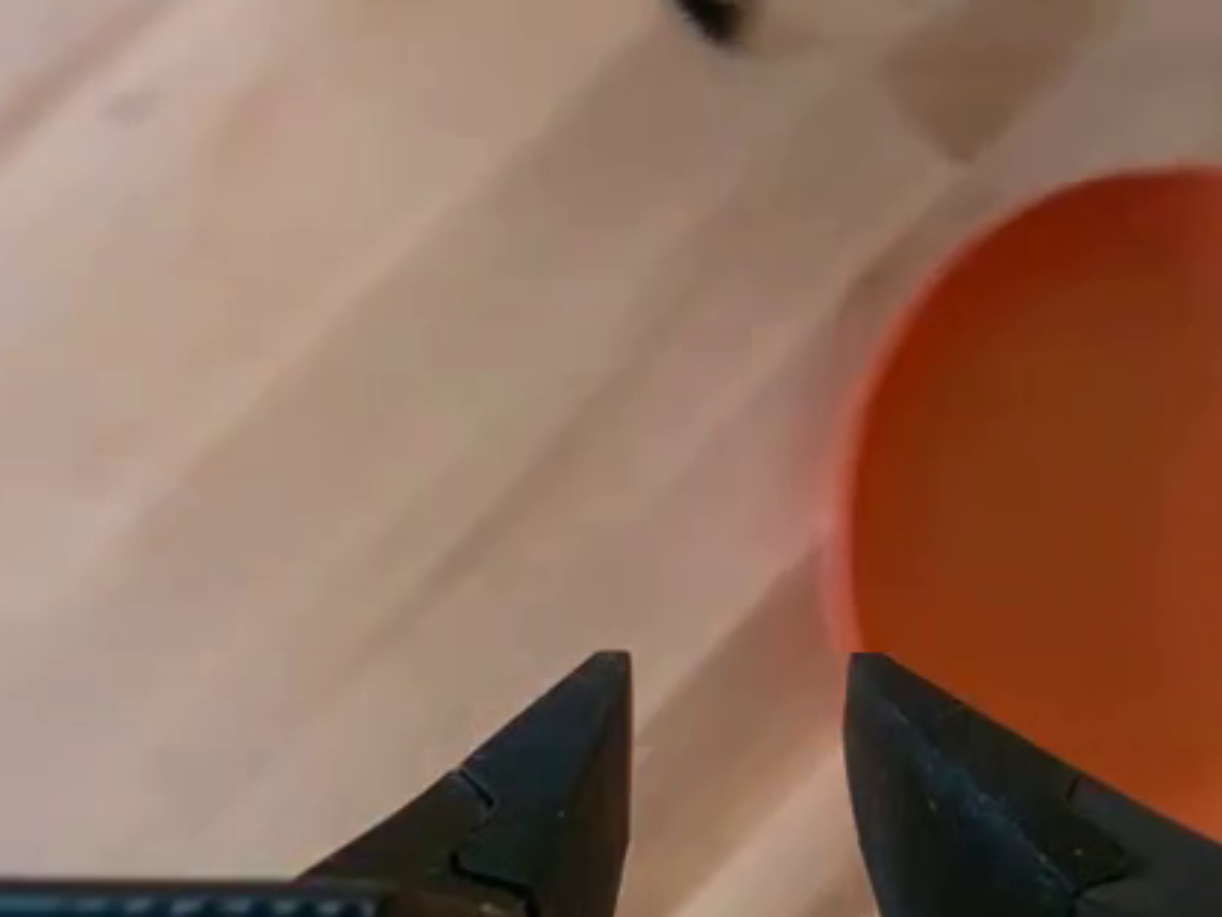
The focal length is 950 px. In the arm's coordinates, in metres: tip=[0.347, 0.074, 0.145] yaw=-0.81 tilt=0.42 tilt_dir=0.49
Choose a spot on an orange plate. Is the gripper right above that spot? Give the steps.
Orange plate: pixel (1188, 509)
Spot straight below the gripper: (634, 632)
Error right in the picture ≈ 0.163 m
Error up in the picture ≈ 0.035 m
Picture right, in the arm's axes = (cos(yaw), sin(yaw)) = (cos(-0.81), sin(-0.81)) = (0.689, -0.724)
Picture up, in the arm's axes = (-sin(yaw), cos(yaw)) = (0.724, 0.689)
Move = error right × picture right + error up × picture up = 0.163 × (0.689, -0.724) + 0.035 × (0.724, 0.689) = (0.138, -0.094) m
Target = tip + move = (0.347, 0.074) + (0.138, -0.094) = (0.485, -0.020) m
Length of the move = √(0.138² + (-0.094)²) = 0.167 m
Lined up (within 0.02 m)? 0.167 ≥ 0.02, so no
